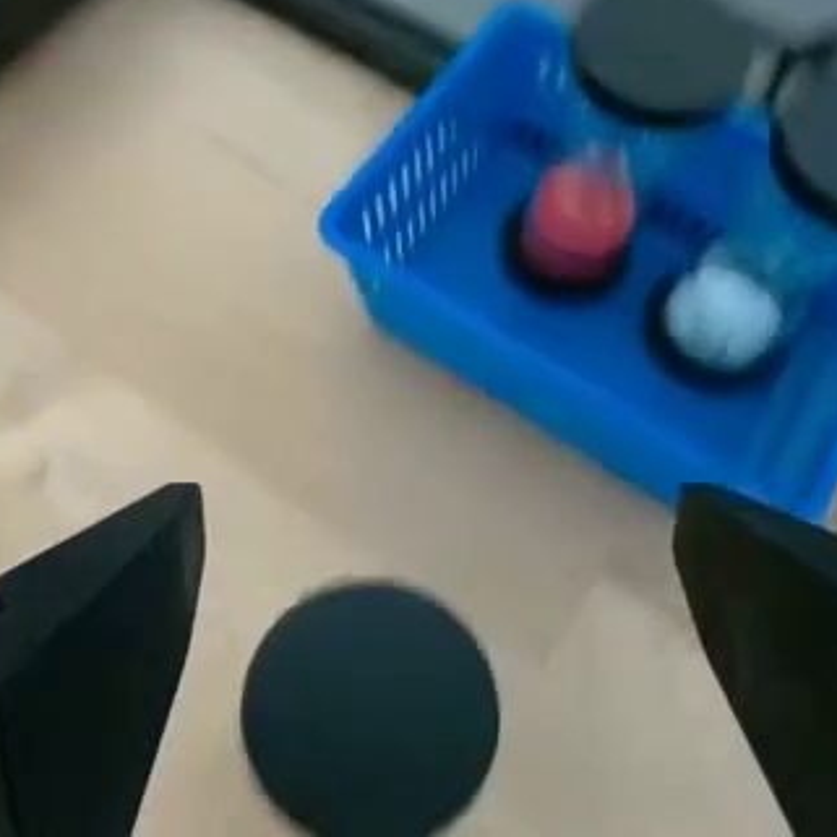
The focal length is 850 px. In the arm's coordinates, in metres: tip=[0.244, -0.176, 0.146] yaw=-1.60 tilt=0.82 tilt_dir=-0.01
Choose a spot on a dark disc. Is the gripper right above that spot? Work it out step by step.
Dark disc: at (371, 705)
Going straight down, the gripper lands at: (422, 595)
Error right in the image ≈ -0.009 m
Error up in the image ≈ -0.018 m
Image right, in the arm's axes = (cos(yaw), sin(yaw)) = (cos(-1.60), sin(-1.60)) = (-0.029, -1.000)
Image up, in the arm's axes = (-sin(yaw), cos(yaw)) = (1.000, -0.029)
Move = error right * image right + error up * image up = -0.009 * (-0.029, -1.000) + (-0.018) * (1.000, -0.029) = (-0.018, 0.010) m
Target = tip + move = (0.244, -0.176) + (-0.018, 0.010) = (0.226, -0.166) m
Distance to move = sqrt((-0.018)^2 + 0.010^2) = 0.021 m
Lined up (within 0.02 m)? 0.021 >= 0.02, so no
